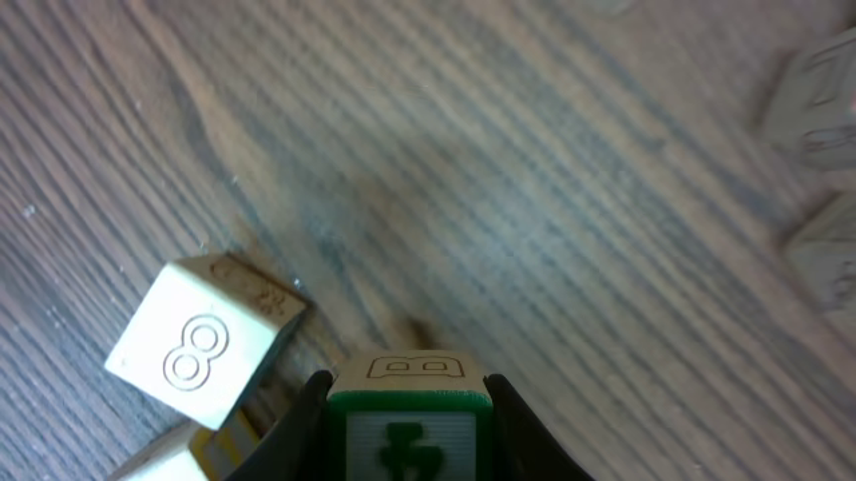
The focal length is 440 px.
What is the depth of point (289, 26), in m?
0.129
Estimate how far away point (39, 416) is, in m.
0.126
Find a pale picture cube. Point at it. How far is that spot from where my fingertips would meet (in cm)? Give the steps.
Where the fingertips would meet: at (423, 397), depth ≈ 9.5 cm
Pale picture cube: at (216, 314), depth ≈ 9.9 cm
Ahead = object depth - fingertip depth = 9.9 - 9.5 = 0.4 cm
Right of the fingertips ≈ -4.8 cm
Down from the fingertips ≈ -1.7 cm
Straight-line distance = √(ahead² + right² + down²) = √(0.4² + (-4.8)² + (-1.7)²) = 5.1 cm
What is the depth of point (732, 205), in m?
0.141
